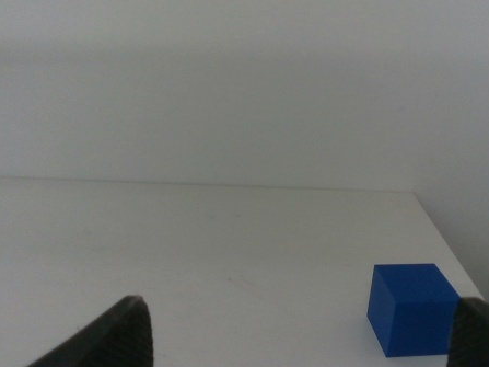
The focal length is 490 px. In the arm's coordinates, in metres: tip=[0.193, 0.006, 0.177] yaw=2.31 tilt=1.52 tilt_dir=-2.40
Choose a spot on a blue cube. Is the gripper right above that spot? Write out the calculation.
Blue cube: at (412, 309)
Going straight down, the gripper lands: below the picture
Error right in the picture ≈ 0.099 m
Error up in the picture ≈ 0.199 m
Picture right, in the arm's axes = (cos(yaw), sin(yaw)) = (cos(2.31), sin(2.31)) = (-0.674, 0.739)
Picture up, in the arm's axes = (-sin(yaw), cos(yaw)) = (-0.739, -0.674)
Move = error right * picture right + error up * picture up = 0.099 * (-0.674, 0.739) + 0.199 * (-0.739, -0.674) = (-0.214, -0.061) m
New position = tip + move = (0.193, 0.006) + (-0.214, -0.061) = (-0.021, -0.055) m
Distance to move = sqrt((-0.214)^2 + (-0.061)^2) = 0.223 m
Lined up (within 0.02 m)? 0.223 >= 0.02, so no
